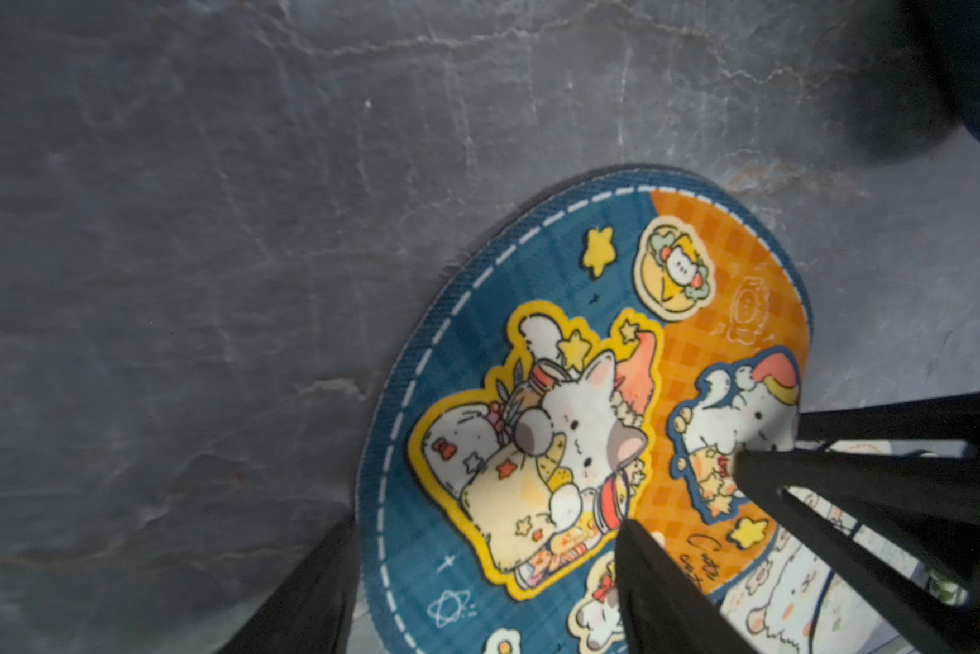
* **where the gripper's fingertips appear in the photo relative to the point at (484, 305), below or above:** Below.
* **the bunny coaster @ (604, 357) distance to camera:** 11 centimeters.
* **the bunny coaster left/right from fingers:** Right 4 centimeters.
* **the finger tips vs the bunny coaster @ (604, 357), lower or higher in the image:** Lower.
